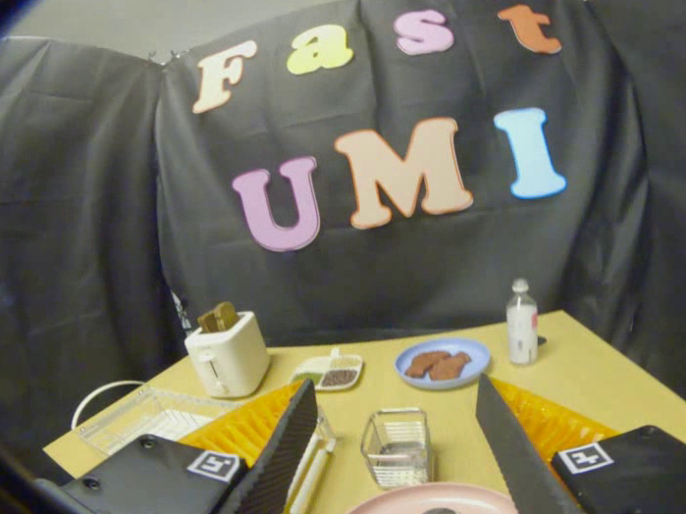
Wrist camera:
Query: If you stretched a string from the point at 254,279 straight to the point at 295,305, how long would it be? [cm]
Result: 17.9 cm
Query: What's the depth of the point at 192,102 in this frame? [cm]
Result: 108.7 cm
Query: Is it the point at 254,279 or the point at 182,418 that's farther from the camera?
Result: The point at 254,279
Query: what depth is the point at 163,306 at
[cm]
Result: 118.8 cm
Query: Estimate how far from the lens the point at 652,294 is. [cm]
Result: 66.7 cm
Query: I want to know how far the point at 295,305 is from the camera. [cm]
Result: 106.2 cm
